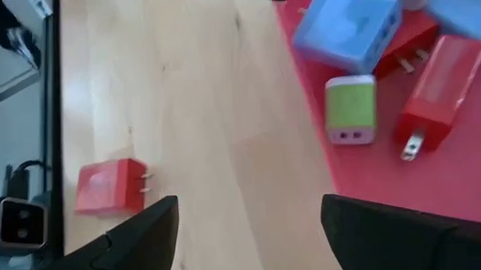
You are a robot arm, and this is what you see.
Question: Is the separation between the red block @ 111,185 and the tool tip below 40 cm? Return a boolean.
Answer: true

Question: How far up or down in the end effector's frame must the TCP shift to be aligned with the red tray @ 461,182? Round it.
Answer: 3 cm down

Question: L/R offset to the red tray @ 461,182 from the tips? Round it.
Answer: 14 cm right

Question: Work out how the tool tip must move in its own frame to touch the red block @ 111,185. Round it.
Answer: 11 cm left, 6 cm down and 14 cm forward

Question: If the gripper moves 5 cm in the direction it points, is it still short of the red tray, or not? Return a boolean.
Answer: true

